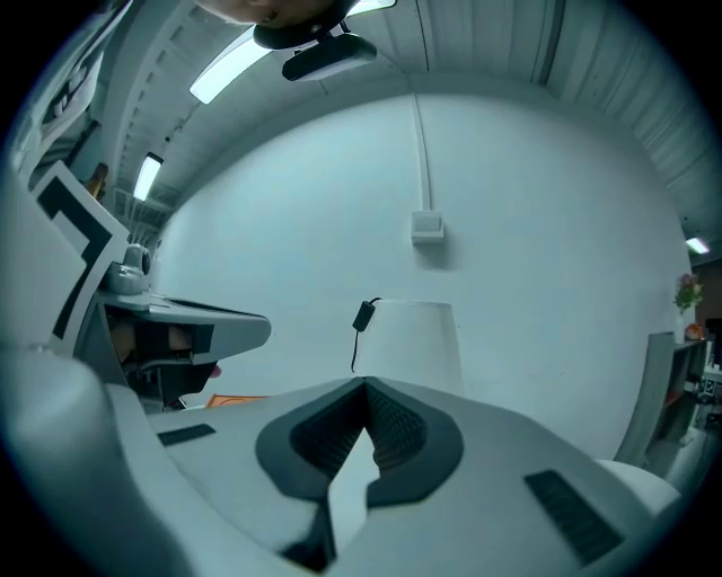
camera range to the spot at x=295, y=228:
62.3 cm
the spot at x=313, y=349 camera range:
52.8 cm
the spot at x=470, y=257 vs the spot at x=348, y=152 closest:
the spot at x=470, y=257
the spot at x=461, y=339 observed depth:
39.3 cm
